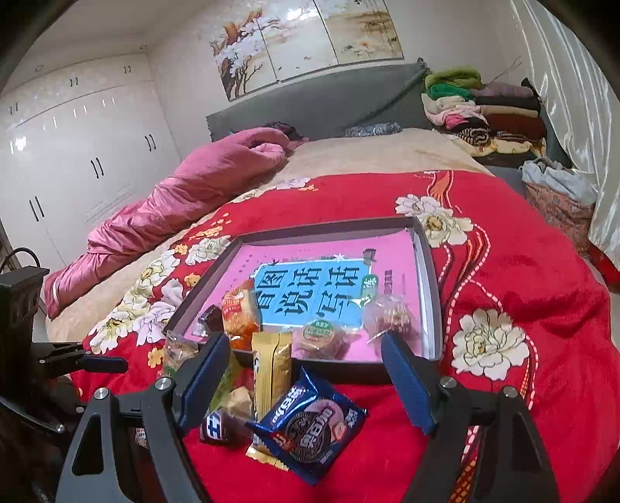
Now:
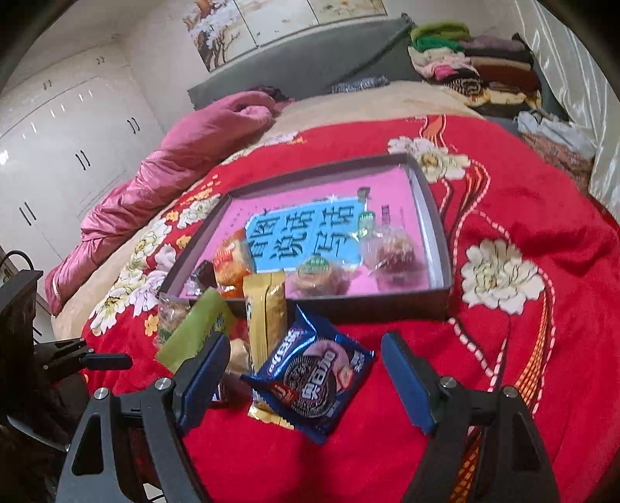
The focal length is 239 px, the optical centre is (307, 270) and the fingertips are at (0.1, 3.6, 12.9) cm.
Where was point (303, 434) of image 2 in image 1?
[297, 476]
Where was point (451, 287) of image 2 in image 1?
[442, 355]
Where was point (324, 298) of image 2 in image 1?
[327, 361]
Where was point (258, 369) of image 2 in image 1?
[261, 418]
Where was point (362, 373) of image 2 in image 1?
[355, 429]
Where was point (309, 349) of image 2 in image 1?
[310, 407]
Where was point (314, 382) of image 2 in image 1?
[312, 433]
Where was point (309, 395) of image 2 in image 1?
[306, 444]
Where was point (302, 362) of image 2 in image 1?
[303, 417]
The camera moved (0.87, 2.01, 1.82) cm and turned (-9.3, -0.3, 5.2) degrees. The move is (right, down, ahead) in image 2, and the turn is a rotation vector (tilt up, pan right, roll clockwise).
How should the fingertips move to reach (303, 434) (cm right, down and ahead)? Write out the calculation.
Same point in image 1: (297, 476)
Lens distortion: too large to triangulate
Estimated depth ≈ 13.5 cm
Right of the camera ≈ -0.3 cm
Down from the camera ≈ 11.2 cm
Offset = (right, down, depth) - fingertips = (-0.3, 11.2, 13.5) - (0.1, 3.6, 12.9) = (-0.4, 7.6, 0.6) cm
Between the fingers? no
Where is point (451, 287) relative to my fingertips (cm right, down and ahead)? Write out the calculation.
Same point in image 1: (442, 355)
Lens distortion: too large to triangulate
Estimated depth ≈ 13.3 cm
Right of the camera ≈ 9.3 cm
Down from the camera ≈ 1.1 cm
Offset = (right, down, depth) - fingertips = (9.3, 1.1, 13.3) - (0.1, 3.6, 12.9) = (9.2, -2.5, 0.4) cm
Between the fingers? no
